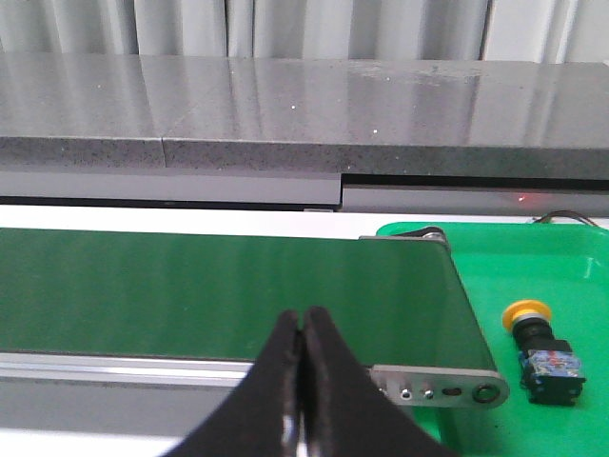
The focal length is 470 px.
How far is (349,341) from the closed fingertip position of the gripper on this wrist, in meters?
0.196

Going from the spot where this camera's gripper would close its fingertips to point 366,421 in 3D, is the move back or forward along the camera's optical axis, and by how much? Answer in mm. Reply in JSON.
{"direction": "back", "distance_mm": 49}

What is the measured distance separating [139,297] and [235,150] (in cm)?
27.6

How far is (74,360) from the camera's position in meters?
0.294

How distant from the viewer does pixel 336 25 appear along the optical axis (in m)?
1.063

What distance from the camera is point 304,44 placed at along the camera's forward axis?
3.573 ft

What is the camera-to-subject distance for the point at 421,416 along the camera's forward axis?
0.984 feet

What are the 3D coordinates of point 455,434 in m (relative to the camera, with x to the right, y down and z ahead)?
(0.105, 0.148, 0.322)

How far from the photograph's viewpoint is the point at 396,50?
3.580ft

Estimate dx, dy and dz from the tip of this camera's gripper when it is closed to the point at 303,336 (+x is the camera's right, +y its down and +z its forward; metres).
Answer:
(-0.003, -0.008, -0.021)

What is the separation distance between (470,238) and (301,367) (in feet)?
1.522

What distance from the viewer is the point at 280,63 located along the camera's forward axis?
3.434 ft

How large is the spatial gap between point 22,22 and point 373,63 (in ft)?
2.669

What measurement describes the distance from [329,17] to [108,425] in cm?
96.1

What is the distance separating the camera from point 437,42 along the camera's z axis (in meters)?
1.100

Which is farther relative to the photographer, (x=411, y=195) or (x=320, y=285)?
(x=411, y=195)

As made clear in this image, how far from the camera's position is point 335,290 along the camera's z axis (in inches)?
13.86

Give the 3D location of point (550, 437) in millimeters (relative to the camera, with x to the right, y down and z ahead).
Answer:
(168, 149, 319)

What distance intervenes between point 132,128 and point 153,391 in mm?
403

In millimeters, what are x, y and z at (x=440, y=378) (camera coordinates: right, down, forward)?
(82, 95, 278)

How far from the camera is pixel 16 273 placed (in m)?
0.366

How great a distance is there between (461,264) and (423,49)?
2.424 ft

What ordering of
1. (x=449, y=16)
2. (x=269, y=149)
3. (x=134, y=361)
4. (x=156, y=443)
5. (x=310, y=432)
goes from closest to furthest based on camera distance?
1. (x=310, y=432)
2. (x=134, y=361)
3. (x=156, y=443)
4. (x=269, y=149)
5. (x=449, y=16)

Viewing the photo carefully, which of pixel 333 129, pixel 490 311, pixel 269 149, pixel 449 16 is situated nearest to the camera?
pixel 490 311

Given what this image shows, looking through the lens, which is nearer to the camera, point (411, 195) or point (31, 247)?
point (31, 247)

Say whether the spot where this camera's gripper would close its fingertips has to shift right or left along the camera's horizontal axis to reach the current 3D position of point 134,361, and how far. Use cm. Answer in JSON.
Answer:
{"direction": "left", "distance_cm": 10.6}

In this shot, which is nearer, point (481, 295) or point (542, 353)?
point (542, 353)
